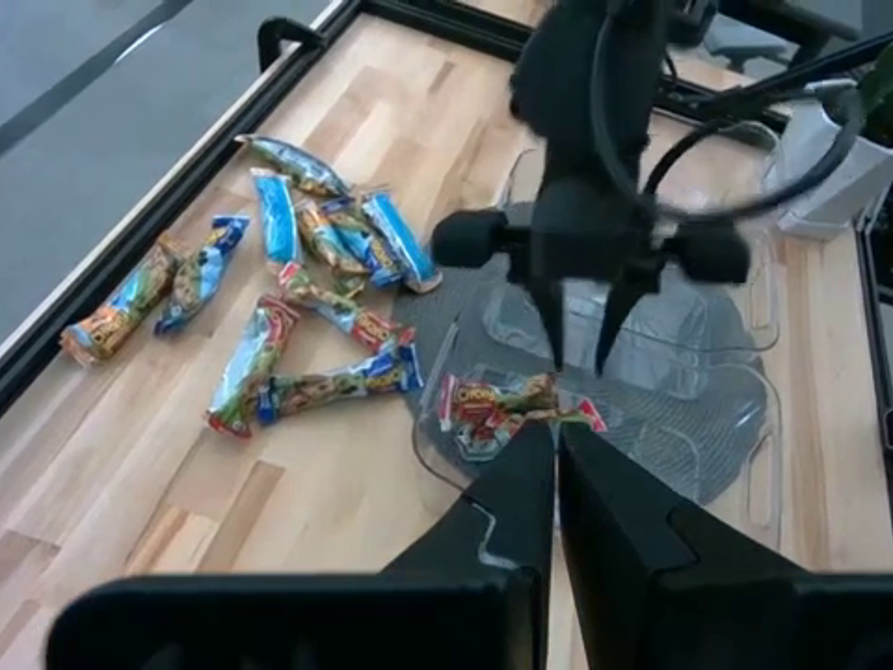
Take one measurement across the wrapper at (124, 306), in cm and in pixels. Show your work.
Real size ≈ 10.7 cm
Endpoints: (73, 356), (179, 254)
Size in pixels = √((179 - 73)² + (356 - 254)²) = 147 px
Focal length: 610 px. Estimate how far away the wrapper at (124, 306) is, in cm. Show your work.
Distance = focal length · real size / size in pixels = 610 · 10.7 / 147 = 44.4 cm
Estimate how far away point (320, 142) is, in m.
0.587
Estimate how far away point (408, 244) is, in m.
0.538
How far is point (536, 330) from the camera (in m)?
0.539
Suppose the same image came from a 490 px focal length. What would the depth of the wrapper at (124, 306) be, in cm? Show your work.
Distance = focal length · real size / size in pixels = 490 · 10.7 / 147 = 35.7 cm
